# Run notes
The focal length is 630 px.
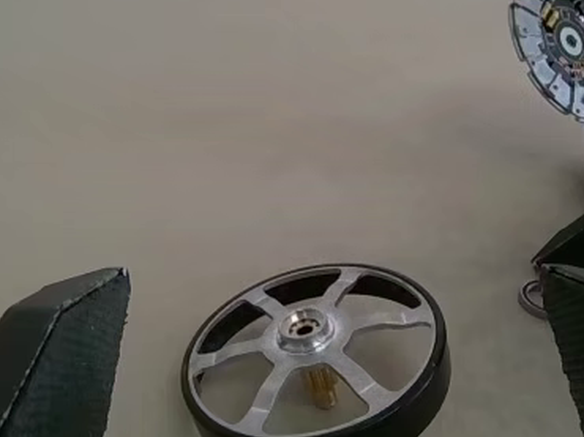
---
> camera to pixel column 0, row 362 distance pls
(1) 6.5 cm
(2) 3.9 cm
1
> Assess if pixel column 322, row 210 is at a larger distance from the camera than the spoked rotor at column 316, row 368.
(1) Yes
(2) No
1
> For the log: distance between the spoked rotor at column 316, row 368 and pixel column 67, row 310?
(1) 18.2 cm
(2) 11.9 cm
2
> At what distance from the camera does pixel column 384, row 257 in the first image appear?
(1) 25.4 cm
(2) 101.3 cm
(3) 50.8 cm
1
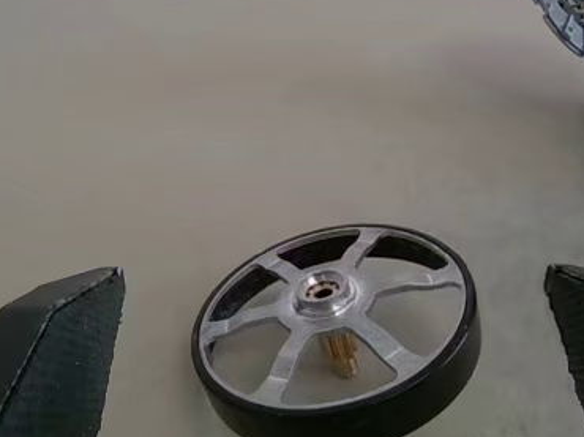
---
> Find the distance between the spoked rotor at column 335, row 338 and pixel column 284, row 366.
1.8 cm
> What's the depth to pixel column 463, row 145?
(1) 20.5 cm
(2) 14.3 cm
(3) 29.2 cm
3
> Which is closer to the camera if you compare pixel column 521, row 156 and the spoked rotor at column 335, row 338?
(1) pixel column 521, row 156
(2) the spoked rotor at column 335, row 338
2
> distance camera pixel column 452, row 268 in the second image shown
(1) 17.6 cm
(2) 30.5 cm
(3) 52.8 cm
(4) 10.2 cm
1
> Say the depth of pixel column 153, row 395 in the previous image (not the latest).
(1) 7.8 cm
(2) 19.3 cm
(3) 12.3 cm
2
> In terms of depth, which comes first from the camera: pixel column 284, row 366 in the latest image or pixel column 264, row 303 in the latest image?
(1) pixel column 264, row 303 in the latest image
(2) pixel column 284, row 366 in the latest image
2
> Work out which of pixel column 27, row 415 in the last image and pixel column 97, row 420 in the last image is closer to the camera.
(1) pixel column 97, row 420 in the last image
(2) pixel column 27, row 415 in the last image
2
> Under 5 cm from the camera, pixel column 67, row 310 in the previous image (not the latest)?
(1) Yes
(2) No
2
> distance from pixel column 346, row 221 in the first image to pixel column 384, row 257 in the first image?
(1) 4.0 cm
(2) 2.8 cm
2
